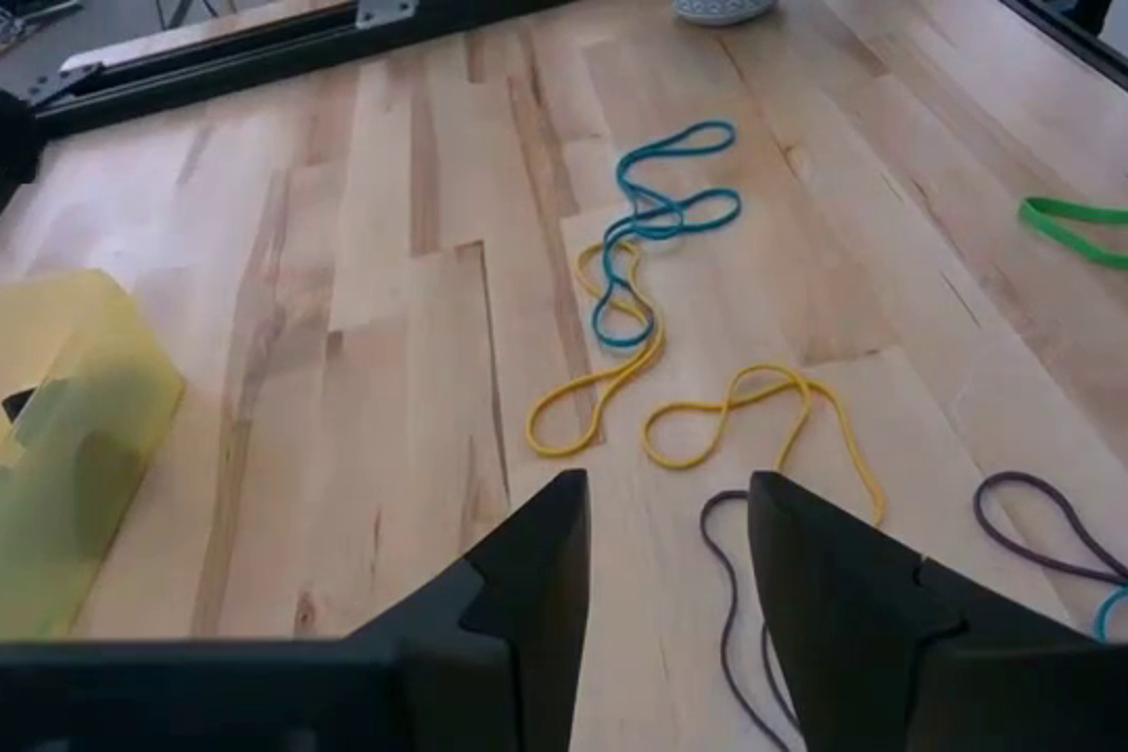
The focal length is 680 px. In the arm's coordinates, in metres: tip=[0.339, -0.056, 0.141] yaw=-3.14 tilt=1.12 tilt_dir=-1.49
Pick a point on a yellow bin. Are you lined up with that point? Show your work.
Yellow bin: at (95, 343)
Going straight down, the gripper lands at: (712, 746)
Offset right in the image ~ -0.250 m
Offset up in the image ~ 0.151 m
Image right, in the arm's axes = (cos(yaw), sin(yaw)) = (cos(-3.14), sin(-3.14)) = (-1.000, -0.002)
Image up, in the arm's axes = (-sin(yaw), cos(yaw)) = (0.002, -1.000)
Move = offset right * image right + offset up * image up = -0.250 * (-1.000, -0.002) + 0.151 * (0.002, -1.000) = (0.250, -0.150) m
Target = tip + move = (0.339, -0.056) + (0.250, -0.150) = (0.589, -0.206) m
Distance to move = sqrt(0.250**2 + (-0.150)**2) = 0.292 m
Lined up (within 0.02 m)? 0.292 >= 0.02, so no
